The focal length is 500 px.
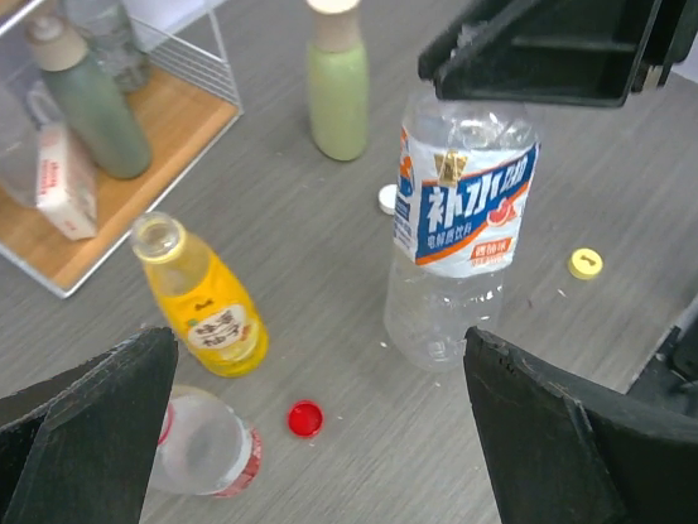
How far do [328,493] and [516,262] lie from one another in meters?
0.29

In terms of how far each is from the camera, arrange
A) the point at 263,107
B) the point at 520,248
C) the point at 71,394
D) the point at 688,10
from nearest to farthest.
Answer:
the point at 71,394 → the point at 688,10 → the point at 520,248 → the point at 263,107

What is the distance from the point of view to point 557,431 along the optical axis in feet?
0.30

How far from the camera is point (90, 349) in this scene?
47.4 centimetres

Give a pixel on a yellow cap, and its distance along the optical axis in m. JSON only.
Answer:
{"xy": [585, 263], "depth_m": 0.501}

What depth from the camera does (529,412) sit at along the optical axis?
104 millimetres

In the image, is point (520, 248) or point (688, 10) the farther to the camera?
point (520, 248)

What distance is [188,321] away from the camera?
342 mm

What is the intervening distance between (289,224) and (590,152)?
0.35 meters

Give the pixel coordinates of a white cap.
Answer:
[389,200]

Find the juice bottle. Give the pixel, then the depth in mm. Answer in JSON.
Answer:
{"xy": [207, 306], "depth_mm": 335}

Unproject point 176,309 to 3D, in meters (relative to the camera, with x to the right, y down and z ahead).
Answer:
(-0.116, 0.032, 0.329)

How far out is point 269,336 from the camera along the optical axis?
479 millimetres

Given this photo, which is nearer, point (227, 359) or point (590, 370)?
point (227, 359)

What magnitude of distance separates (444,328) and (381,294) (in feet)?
0.62

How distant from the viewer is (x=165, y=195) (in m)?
0.56

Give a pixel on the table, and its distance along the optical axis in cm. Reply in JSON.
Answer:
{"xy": [341, 518], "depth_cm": 40.3}

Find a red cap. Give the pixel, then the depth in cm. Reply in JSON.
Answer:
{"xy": [306, 418], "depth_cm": 43.6}

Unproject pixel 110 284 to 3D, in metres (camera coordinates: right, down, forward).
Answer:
(-0.250, 0.024, 0.507)

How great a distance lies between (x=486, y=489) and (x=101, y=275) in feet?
1.41

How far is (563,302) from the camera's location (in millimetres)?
492

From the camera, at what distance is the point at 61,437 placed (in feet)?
0.27
